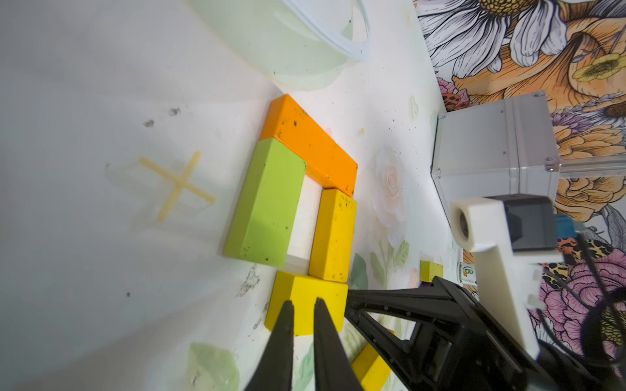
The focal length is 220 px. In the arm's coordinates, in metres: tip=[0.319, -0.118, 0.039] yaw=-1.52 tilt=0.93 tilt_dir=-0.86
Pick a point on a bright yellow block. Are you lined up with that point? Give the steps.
Bright yellow block: at (306, 287)
Spot straight below the gripper: (257, 289)
Gap right in the image ~ 0.026 m
Gap up in the image ~ -0.002 m
Image right, in the arm's axes = (cos(yaw), sin(yaw)) = (cos(-1.52), sin(-1.52)) = (0.051, -0.999)
Image up, in the arm's axes = (-sin(yaw), cos(yaw)) = (0.999, 0.051)
Move = gap right * image right + gap up * image up = 0.026 * (0.051, -0.999) + (-0.002) * (0.999, 0.051) = (-0.001, -0.026) m
Target = tip + move = (0.319, -0.118) + (-0.001, -0.026) = (0.318, -0.144) m
Distance to move = sqrt((-0.001)**2 + (-0.026)**2) = 0.026 m
Lined up (within 0.02 m)? 0.026 >= 0.02, so no
